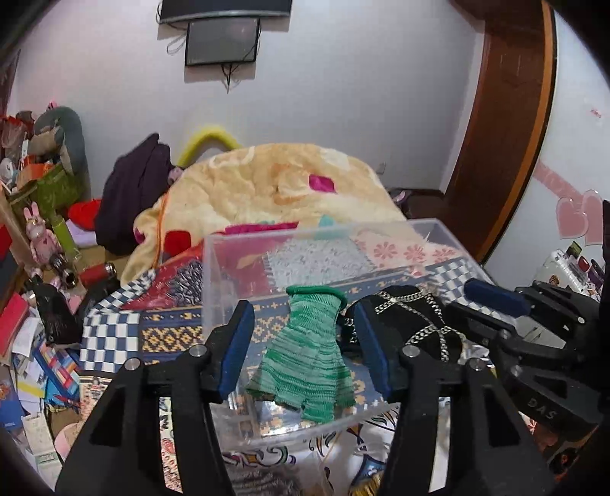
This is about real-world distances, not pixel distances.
distance from the spot at (382, 129) to the spot at (129, 350) is roughly one hundred eighty-four centimetres
The straight-line distance between the spot at (337, 102) and the spot at (136, 313) is one hundred fifty-six centimetres.
The image puts the spot at (465, 214) at a depth of one hundred eighty-five centimetres.
Looking through the camera, the spot at (129, 350) is about seventeen centimetres away.
Measured from the camera, the spot at (136, 313) is twenty centimetres away.
Measured from the camera, the spot at (337, 102) is one hundred thirty-two centimetres away.
The spot at (273, 335) sits twenty-one centimetres from the camera.
